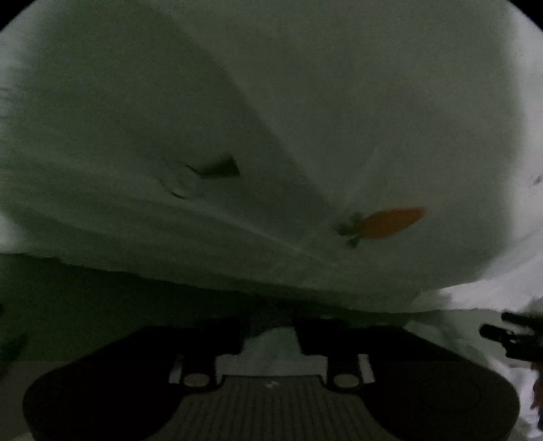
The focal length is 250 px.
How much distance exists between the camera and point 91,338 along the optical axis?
0.152 m

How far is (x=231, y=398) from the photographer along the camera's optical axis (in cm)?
5.3

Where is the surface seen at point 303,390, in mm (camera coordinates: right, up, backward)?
(8, -37, -56)

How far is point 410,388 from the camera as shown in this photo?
2.02 inches

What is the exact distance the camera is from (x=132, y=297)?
19.8 centimetres

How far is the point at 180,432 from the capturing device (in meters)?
0.041

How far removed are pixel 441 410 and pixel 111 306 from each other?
23.0cm

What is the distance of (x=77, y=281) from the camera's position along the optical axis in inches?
7.24

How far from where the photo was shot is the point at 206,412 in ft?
0.158

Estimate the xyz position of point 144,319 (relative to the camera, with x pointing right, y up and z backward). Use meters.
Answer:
(-0.108, -0.063, -0.186)

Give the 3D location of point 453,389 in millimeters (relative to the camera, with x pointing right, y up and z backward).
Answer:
(49, -39, -47)

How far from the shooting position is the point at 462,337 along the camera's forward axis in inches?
10.90

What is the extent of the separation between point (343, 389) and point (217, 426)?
0.033 m

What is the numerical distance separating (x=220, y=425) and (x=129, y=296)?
0.632 ft

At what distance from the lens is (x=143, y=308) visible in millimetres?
194
